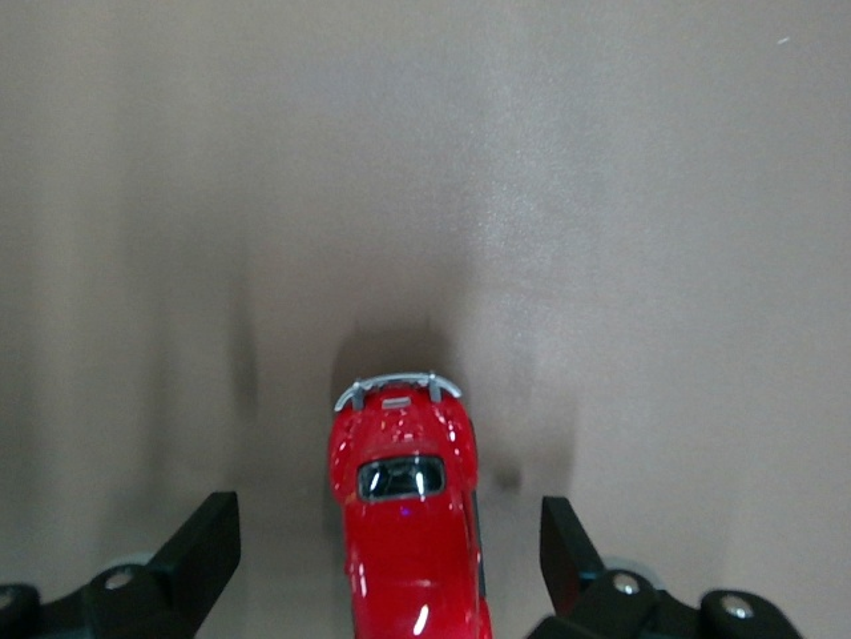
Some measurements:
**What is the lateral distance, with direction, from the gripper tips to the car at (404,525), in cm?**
right: 0.4

